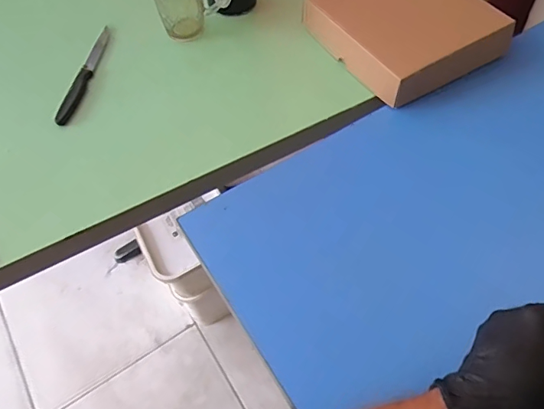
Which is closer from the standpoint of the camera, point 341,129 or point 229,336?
point 341,129

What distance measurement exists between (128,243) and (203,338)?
1.108ft

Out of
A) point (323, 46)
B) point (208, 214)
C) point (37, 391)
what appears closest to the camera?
point (208, 214)

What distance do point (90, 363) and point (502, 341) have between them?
1.048 meters

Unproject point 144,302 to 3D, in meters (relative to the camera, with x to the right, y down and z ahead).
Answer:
(-0.332, 0.255, 1.235)

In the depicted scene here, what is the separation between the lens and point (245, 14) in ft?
2.408

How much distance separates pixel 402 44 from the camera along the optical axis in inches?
26.29

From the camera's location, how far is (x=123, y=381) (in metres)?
1.151

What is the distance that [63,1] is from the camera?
97.4 centimetres

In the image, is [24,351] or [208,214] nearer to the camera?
[208,214]

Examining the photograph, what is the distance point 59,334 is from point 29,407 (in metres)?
0.174

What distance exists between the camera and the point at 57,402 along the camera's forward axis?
3.675ft

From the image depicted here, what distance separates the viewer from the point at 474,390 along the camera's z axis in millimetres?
316

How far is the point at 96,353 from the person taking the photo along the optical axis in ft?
3.792

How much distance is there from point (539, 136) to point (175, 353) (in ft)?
3.147

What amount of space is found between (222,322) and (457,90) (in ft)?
2.724

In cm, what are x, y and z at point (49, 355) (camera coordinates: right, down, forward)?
(-52.7, 35.5, 114.6)

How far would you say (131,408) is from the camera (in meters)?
1.149

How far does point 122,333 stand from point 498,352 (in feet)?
3.367

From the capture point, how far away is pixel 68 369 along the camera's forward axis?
113.8cm

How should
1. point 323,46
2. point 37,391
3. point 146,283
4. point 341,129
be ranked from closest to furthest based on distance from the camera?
1. point 341,129
2. point 323,46
3. point 37,391
4. point 146,283

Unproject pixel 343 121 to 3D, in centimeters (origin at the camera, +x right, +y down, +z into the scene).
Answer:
(9.6, -11.2, 59.6)

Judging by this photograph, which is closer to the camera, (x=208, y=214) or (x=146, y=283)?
(x=208, y=214)
